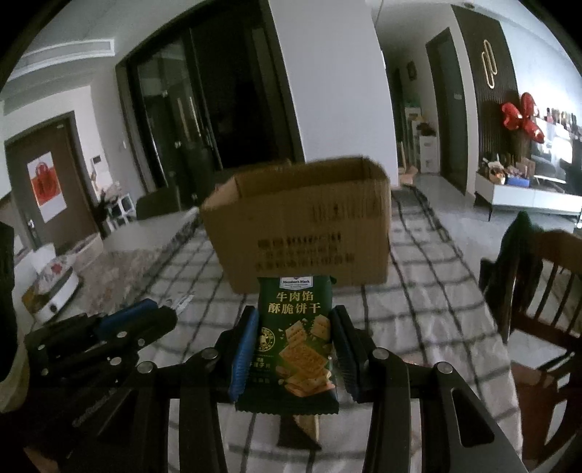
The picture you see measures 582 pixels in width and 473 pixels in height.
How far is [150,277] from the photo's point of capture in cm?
44.5

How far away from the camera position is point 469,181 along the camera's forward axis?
6.132 ft

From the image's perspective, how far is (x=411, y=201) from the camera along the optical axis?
19.56 inches

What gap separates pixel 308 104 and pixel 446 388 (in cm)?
143.7

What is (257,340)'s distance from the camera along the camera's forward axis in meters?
0.111

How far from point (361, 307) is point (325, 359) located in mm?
186

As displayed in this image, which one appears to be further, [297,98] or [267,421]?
[297,98]

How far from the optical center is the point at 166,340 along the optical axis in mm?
277

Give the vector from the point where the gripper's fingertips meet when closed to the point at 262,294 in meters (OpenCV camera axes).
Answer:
(-0.020, -0.010, 0.003)

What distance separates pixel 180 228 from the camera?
0.675 meters

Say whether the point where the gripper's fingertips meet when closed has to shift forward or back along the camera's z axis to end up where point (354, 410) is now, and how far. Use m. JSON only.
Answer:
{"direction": "forward", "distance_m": 0.035}

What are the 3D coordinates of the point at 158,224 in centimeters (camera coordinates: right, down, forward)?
(-55.8, -10.7, 79.6)

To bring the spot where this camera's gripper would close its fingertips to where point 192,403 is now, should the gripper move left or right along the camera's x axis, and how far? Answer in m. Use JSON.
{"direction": "left", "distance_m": 0.031}

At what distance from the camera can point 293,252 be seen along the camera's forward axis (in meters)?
0.279

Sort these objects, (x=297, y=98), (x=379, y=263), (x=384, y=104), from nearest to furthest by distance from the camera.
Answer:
(x=379, y=263) < (x=384, y=104) < (x=297, y=98)

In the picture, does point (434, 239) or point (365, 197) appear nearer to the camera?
point (365, 197)

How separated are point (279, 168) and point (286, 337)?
307mm

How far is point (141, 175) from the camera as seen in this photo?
5.510ft

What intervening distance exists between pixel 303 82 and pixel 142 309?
1.422 meters

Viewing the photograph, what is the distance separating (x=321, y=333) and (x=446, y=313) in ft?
0.689

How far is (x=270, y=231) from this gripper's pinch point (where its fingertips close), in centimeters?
15.0

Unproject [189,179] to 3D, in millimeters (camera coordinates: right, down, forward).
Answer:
(-931, -625, 1764)

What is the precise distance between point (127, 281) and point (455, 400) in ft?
2.063

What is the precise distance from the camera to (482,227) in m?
1.495

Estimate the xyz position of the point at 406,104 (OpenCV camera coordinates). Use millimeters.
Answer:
(1952, -2556, 2962)

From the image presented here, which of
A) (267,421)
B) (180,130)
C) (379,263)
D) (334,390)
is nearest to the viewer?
(334,390)

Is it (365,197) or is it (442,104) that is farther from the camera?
(442,104)
